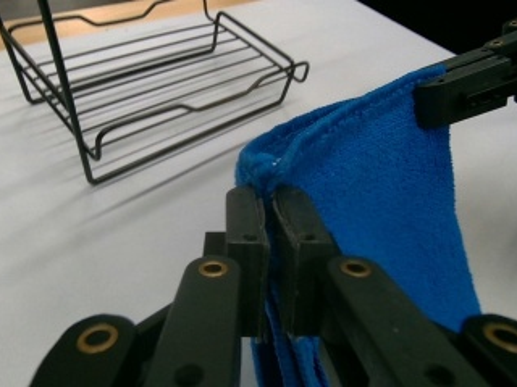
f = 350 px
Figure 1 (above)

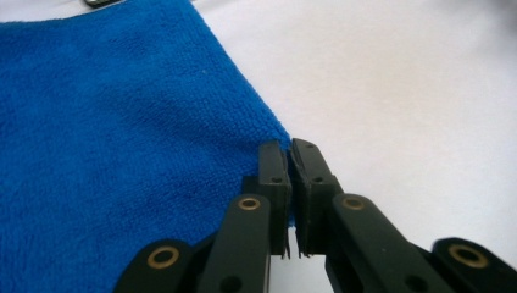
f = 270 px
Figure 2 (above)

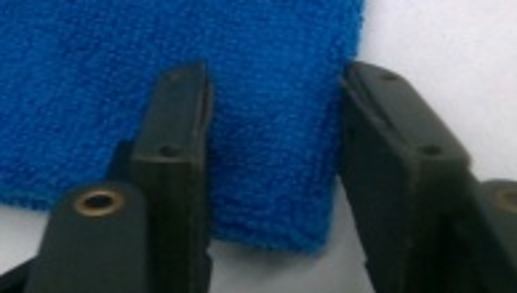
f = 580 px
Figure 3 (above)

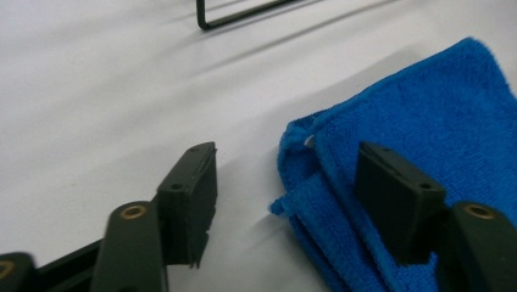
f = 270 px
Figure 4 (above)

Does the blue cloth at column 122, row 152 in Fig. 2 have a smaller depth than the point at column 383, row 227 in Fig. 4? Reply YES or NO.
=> NO
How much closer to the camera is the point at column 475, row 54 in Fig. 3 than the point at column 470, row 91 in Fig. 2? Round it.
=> 4 inches
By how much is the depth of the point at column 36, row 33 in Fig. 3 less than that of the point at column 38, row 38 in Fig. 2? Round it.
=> 2 inches
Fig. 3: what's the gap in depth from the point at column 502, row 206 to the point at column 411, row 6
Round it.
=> roughly 2 inches
